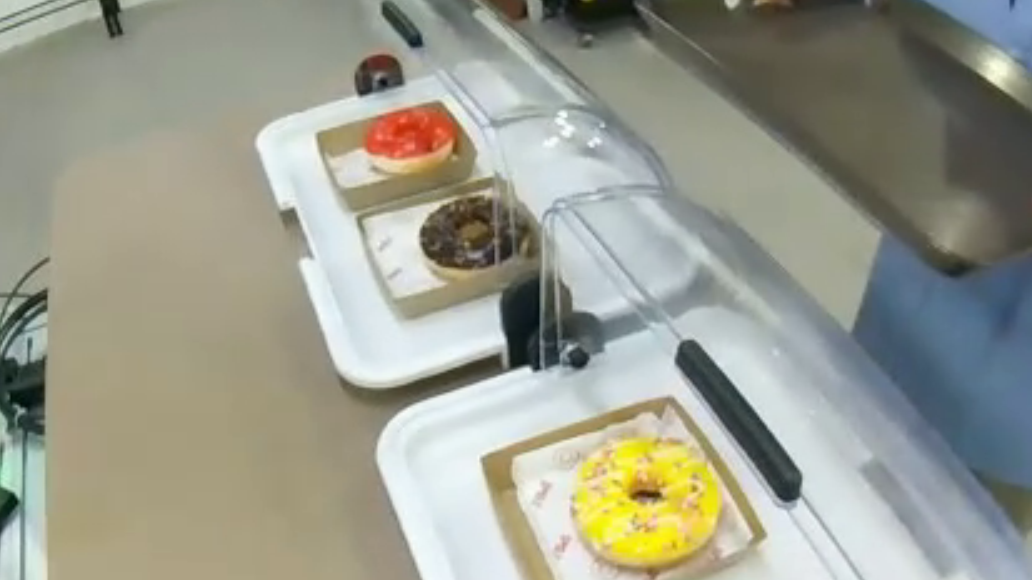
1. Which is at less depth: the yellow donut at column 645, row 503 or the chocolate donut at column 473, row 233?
The yellow donut
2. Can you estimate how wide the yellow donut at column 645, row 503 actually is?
9.3 centimeters
